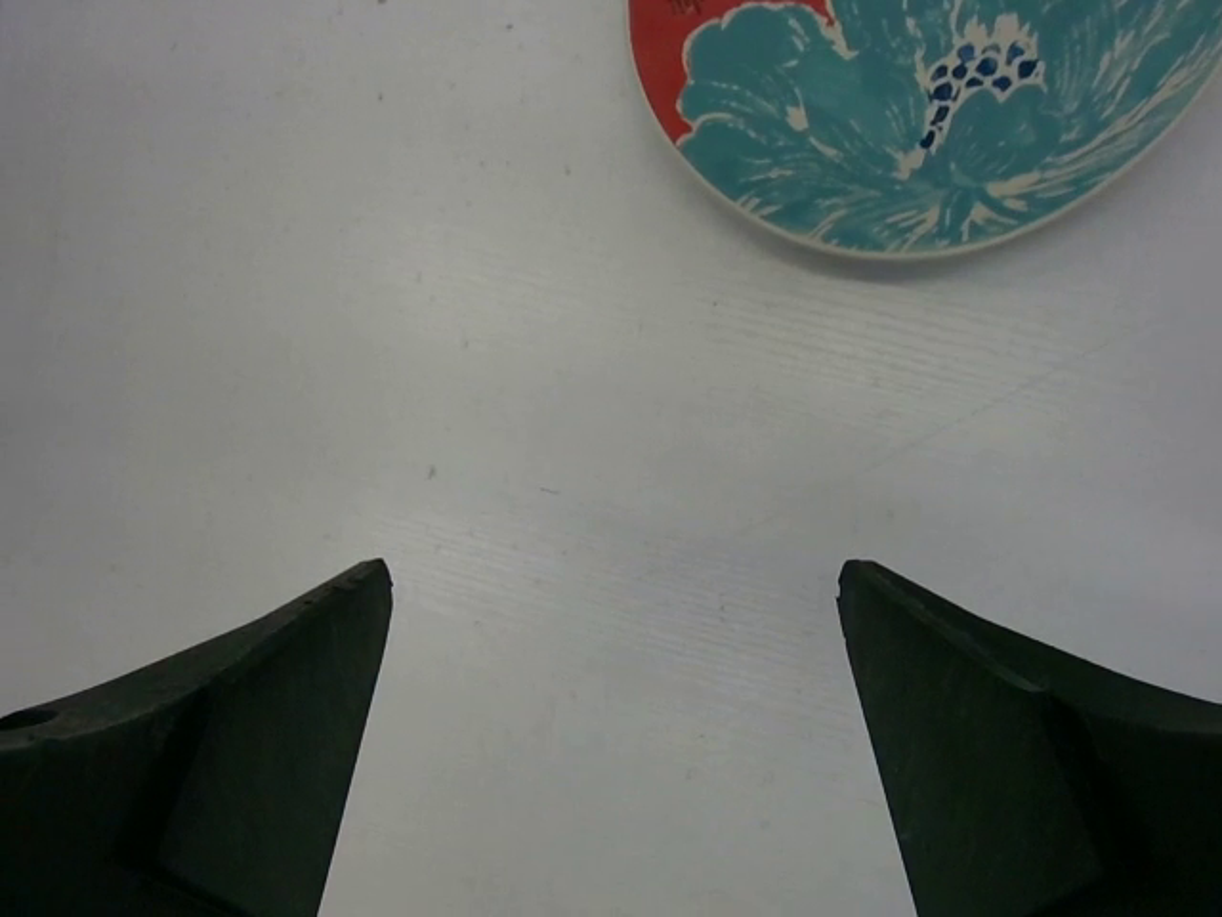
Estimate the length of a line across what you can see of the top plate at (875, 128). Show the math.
Physical span ≈ 17.1 cm
Opposite edges: (663, 128), (1167, 128)
Span in pixels = 1167 - 663 = 504 px
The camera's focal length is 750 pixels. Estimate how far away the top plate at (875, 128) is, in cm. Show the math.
Depth = focal length * physical span / span in pixels = 750 * 17.1 / 504 = 25.4 cm
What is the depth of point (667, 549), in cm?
33.9
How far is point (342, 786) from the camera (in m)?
0.12
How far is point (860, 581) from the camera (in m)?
0.14
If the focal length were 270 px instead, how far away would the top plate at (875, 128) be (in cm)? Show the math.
Depth = focal length * physical span / span in pixels = 270 * 17.1 / 504 = 9.2 cm
